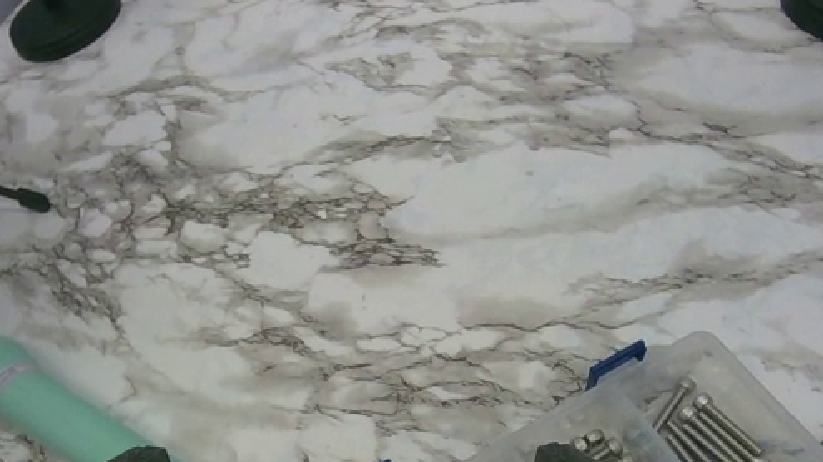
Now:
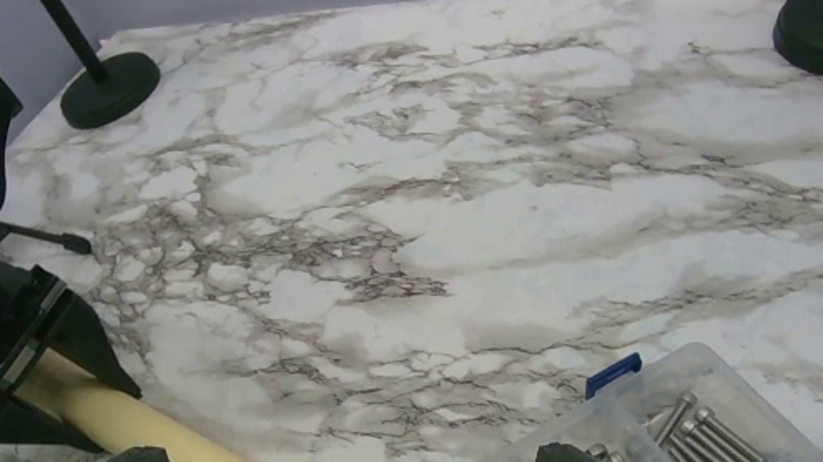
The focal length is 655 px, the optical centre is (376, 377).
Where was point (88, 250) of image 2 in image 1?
[47, 205]
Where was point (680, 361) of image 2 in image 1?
[683, 347]
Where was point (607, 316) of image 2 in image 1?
[605, 294]
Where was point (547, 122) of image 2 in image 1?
[544, 79]
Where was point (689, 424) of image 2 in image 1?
[687, 411]
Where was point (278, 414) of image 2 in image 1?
[261, 388]
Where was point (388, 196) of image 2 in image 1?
[374, 154]
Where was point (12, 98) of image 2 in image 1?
moved
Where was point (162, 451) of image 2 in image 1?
on the gripper
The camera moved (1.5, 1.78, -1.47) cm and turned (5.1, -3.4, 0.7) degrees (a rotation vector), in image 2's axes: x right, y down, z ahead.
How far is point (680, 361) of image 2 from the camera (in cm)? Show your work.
In image 1: (683, 347)
Lens distortion: small
With the camera's turn undone = (683, 347) rotated by (-5.1, 3.4, -0.7) degrees = (732, 401)
Parallax in x = 732 - 680 = 52 px
Pixels from centre = 732 - 376 = 356 px
Depth = (focal length * move right - pixels from centre * move ahead) / parallax = (655 * 1.5 - 356 * (-1.47)) / 52 = (982.5 - (-523.32)) / 52 = 1505.82 / 52 = 29.0 cm
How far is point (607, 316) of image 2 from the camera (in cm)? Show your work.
In image 1: (605, 294)
Lens distortion: small
With the camera's turn undone = (605, 294) rotated by (-5.1, 3.4, -0.7) degrees = (647, 348)
Parallax in x = 647 - 607 = 40 px
Pixels from centre = 647 - 376 = 271 px
Depth = (focal length * move right - pixels from centre * move ahead) / parallax = (655 * 1.5 - 271 * (-1.47)) / 40 = (982.5 - (-398.37)) / 40 = 1380.87 / 40 = 34.5 cm
